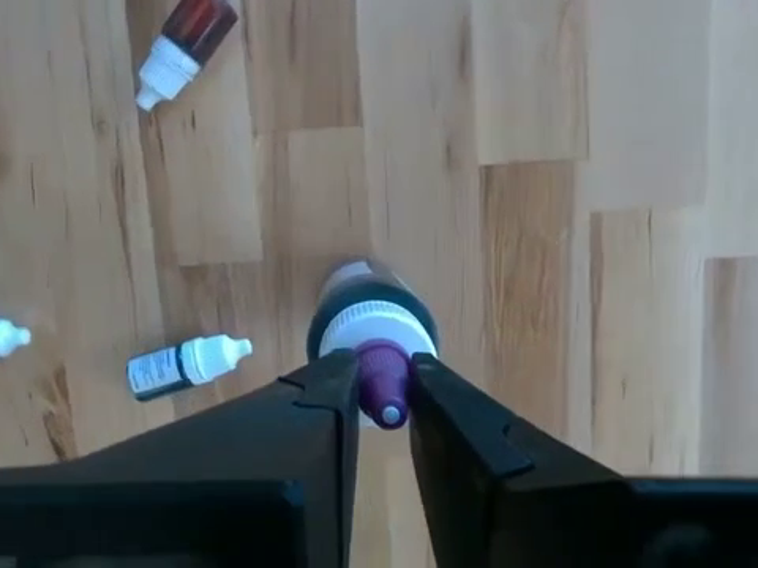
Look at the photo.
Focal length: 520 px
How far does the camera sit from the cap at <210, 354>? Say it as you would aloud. Twenty centimetres.
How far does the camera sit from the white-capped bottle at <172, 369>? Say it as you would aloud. Nineteen centimetres.
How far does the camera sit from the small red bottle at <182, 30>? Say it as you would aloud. Eighteen centimetres.
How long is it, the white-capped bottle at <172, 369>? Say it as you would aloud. Five centimetres.
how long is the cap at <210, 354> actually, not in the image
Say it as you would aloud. Three centimetres.
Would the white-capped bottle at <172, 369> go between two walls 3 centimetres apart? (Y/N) Y.
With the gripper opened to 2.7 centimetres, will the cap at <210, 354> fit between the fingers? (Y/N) Y.
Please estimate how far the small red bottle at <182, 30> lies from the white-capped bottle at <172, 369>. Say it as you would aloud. Twelve centimetres.
